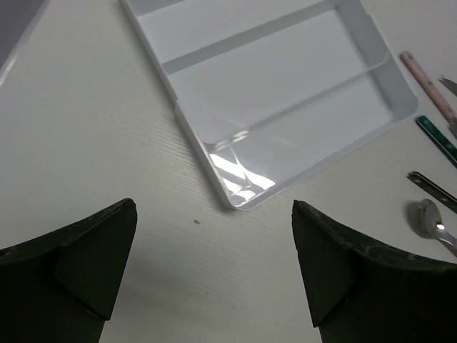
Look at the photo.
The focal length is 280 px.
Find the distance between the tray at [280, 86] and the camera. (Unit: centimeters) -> Around 34.9 centimeters
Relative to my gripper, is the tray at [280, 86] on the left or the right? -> Right
